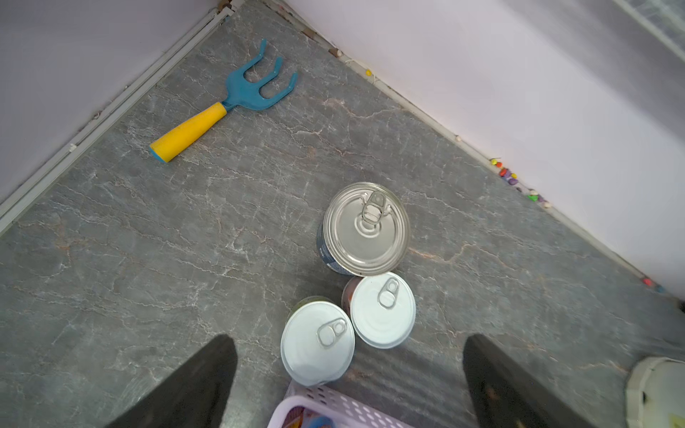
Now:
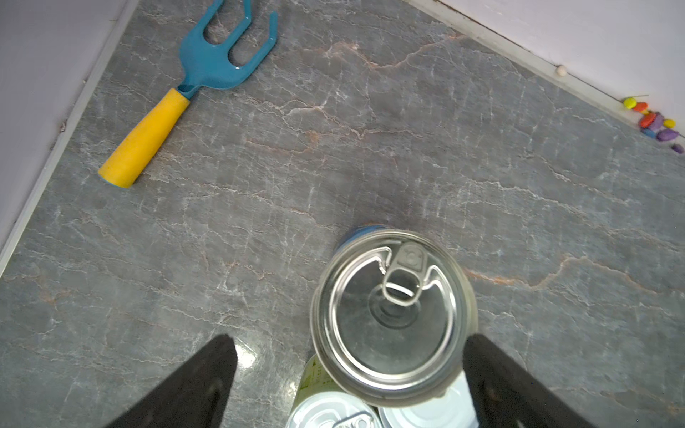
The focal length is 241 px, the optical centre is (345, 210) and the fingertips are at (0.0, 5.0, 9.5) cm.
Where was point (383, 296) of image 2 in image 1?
[362, 217]
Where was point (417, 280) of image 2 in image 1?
[381, 210]
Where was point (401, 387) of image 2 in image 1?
[370, 269]
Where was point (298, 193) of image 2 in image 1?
[297, 184]
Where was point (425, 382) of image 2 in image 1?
[383, 268]
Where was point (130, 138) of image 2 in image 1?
[181, 127]
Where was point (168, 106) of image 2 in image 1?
[213, 112]
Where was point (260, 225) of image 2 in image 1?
[266, 203]
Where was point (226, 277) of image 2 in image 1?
[234, 238]
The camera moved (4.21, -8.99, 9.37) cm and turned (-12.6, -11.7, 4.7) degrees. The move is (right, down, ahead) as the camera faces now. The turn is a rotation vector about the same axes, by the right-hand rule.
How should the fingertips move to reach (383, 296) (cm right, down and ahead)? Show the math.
In image 1: (362, 217)
Lens distortion: small
Without the rotation = (362, 217) rotated by (12.6, 11.7, -4.7) degrees = (412, 159)
Shift in y = 159 - 296 = -137 px
Pixels from centre = 159 - 210 = -51 px
Depth = (focal length * move down - pixels from centre * move ahead) / shift = (241 * (-8.99) - (-51) * 9.37) / (-137) = (-2166.59 - (-477.87)) / (-137) = -1688.72 / (-137) = 12.3 cm
Right of the camera ≈ 1.9 cm
Down from the camera ≈ 4.1 cm
From the fingertips = (right, down, depth) - fingertips = (1.9, 4.1, 12.3) - (0.0, 5.0, 9.5) = (1.9, -0.9, 2.8) cm
Is that point where the fingertips would close? no
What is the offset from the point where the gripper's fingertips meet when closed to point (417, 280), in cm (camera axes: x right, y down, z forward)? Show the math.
In image 1: (381, 210)
Lens distortion: small
Without the rotation = (381, 210) rotated by (12.6, 11.7, -4.7) degrees = (433, 149)
Shift in y = 149 - 280 = -131 px
Pixels from centre = 149 - 210 = -61 px
Depth = (focal length * move down - pixels from centre * move ahead) / shift = (241 * (-8.99) - (-61) * 9.37) / (-131) = (-2166.59 - (-571.57)) / (-131) = -1595.02 / (-131) = 12.2 cm
Right of the camera ≈ 3.7 cm
Down from the camera ≈ 3.3 cm
From the fingertips = (right, down, depth) - fingertips = (3.7, 3.3, 12.2) - (0.0, 5.0, 9.5) = (3.7, -1.7, 2.7) cm
Is that point where the fingertips would close? no
